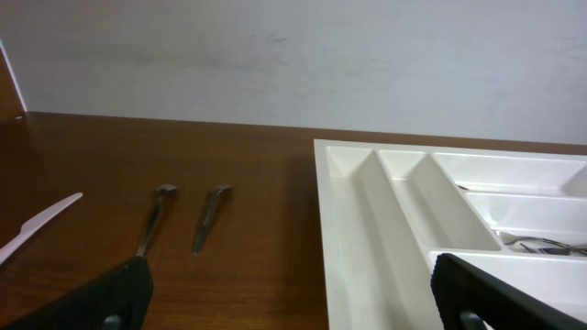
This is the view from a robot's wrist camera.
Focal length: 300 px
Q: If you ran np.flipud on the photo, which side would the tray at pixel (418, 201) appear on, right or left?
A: right
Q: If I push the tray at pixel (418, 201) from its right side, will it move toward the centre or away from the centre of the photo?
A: toward the centre
